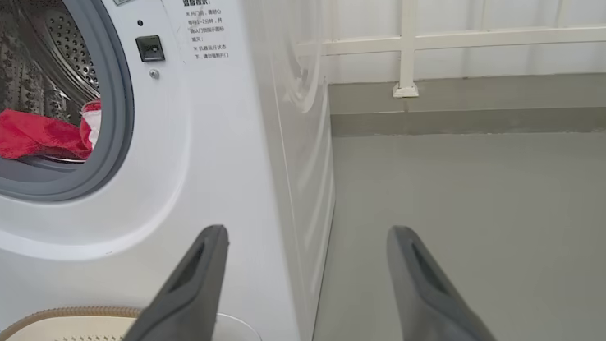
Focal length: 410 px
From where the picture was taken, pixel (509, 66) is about 119.8cm away.
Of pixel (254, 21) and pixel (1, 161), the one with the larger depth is pixel (1, 161).
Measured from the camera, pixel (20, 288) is 56.7cm away.
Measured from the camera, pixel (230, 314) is 51.2cm away.
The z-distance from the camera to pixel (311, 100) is 58.8cm.
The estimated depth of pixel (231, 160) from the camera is 38.3cm.
